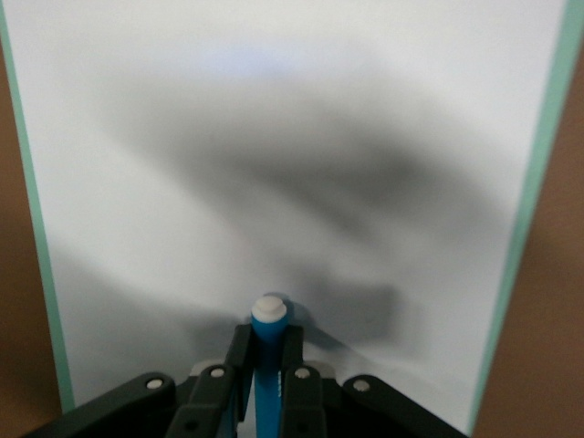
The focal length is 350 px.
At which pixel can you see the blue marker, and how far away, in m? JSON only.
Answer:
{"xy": [270, 366], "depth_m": 0.155}

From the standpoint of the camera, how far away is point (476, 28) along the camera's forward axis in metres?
0.125

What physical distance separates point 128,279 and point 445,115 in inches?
6.35

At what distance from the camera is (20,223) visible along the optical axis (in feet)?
0.572

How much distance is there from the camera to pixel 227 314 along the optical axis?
0.562 feet

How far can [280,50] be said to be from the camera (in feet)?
0.444

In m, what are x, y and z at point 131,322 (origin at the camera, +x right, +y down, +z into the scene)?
(-0.084, 0.053, 0.181)

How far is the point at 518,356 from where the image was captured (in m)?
0.159

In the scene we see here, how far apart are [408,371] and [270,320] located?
7.3cm

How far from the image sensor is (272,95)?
14.0cm

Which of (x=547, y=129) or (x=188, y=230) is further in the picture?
(x=188, y=230)

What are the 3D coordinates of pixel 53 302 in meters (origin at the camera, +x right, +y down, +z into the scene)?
(-0.127, 0.043, 0.185)

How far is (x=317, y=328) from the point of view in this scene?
0.167m

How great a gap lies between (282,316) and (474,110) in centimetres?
11.2

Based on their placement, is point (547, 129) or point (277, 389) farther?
point (277, 389)

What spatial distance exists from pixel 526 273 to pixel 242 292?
12.4cm

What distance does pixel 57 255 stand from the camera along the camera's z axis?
176 millimetres
